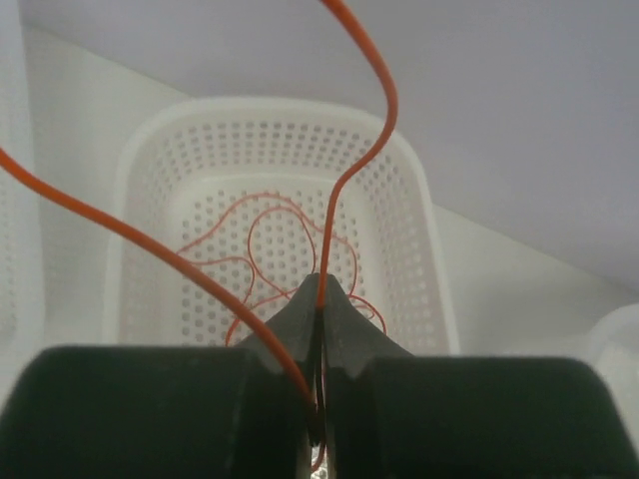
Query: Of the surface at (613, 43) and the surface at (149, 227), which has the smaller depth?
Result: surface at (613, 43)
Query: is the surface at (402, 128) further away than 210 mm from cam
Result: Yes.
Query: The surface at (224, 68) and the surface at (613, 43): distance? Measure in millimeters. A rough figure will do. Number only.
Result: 308
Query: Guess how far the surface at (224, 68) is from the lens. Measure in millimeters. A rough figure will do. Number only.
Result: 378
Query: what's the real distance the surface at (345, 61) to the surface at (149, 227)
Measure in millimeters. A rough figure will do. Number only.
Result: 213
